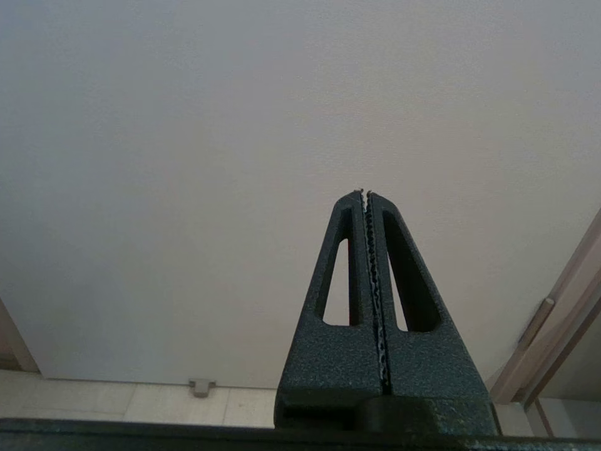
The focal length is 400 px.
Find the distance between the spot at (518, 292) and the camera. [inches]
24.6 inches
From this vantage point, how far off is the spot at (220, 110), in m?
0.483 metres
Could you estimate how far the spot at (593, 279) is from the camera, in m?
0.576 metres
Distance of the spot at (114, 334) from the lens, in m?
0.747 metres
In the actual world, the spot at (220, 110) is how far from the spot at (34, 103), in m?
0.225 metres
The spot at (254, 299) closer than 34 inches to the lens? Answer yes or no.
yes
